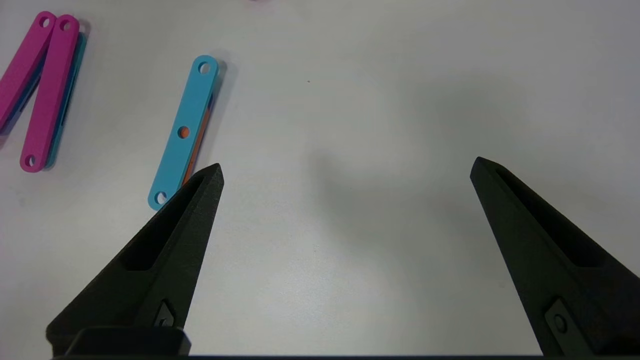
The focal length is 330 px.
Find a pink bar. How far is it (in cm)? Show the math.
Position in the image: (58, 59)
Edges: (38, 90), (62, 97)
Span in the image = sqrt((62 - 38)^2 + (97 - 90)^2) = 25 px
Physical span: about 2.0 cm
Distance from the camera = focal length * physical span / span in the image = 330 * 2.0 / 25 = 26.4 cm
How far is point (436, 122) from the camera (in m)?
0.223
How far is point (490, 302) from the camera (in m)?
0.205
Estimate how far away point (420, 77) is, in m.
0.228
